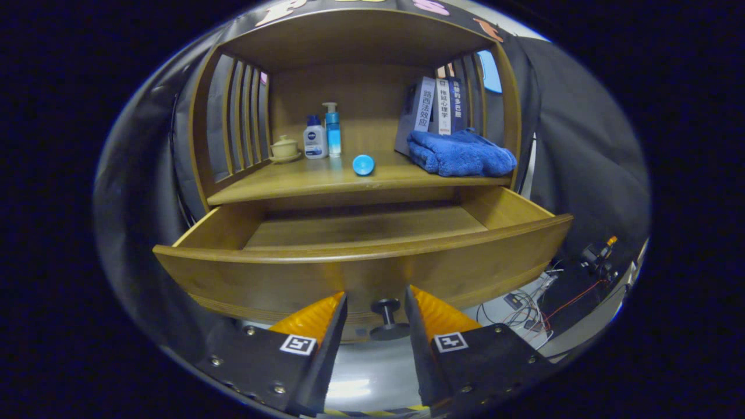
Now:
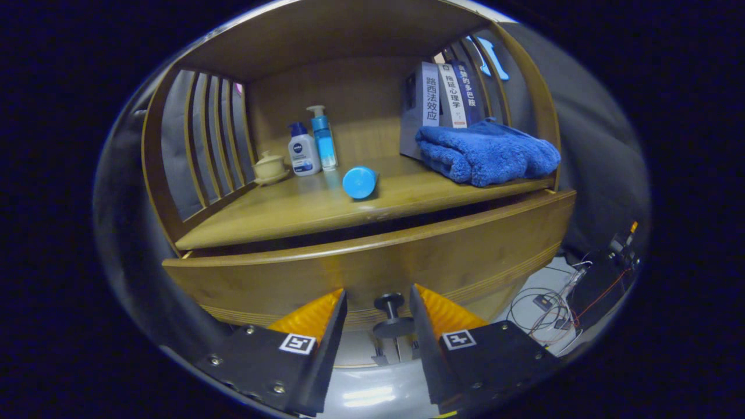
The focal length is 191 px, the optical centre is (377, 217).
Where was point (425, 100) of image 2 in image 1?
[419, 109]
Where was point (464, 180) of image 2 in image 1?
[434, 171]
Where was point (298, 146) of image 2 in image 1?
[312, 134]
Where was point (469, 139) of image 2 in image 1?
[441, 144]
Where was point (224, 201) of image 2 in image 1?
[245, 172]
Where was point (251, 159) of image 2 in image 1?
[268, 140]
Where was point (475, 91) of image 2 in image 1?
[463, 104]
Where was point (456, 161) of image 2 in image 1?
[429, 158]
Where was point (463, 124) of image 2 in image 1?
[447, 131]
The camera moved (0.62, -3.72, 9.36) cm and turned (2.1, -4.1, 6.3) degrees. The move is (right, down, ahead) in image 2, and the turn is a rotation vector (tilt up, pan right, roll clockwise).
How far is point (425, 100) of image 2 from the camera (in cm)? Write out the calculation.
Match in image 1: (419, 109)
Lens distortion: too large to triangulate
Depth by eye ≈ 28.1 cm
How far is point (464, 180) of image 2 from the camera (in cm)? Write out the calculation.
Match in image 1: (434, 171)
Lens distortion: too large to triangulate
Depth by eye ≈ 18.4 cm
